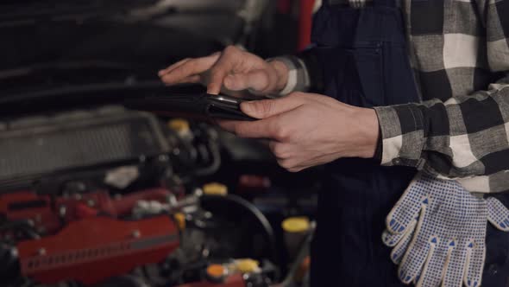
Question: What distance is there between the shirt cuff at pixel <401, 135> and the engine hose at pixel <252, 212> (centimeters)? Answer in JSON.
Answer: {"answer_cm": 47.5}

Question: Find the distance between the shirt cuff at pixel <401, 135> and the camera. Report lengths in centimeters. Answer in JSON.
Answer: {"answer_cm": 92.1}

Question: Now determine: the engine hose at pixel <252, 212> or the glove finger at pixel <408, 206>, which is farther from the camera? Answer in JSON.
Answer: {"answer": "engine hose"}

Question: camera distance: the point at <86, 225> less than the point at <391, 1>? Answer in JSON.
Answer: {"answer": false}

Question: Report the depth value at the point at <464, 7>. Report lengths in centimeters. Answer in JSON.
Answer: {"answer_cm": 96.0}

